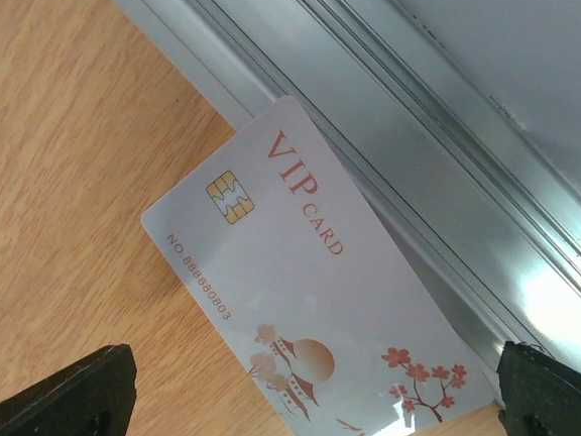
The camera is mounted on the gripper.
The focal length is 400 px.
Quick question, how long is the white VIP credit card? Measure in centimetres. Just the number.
8.5
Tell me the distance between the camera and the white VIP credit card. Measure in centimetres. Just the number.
9.7
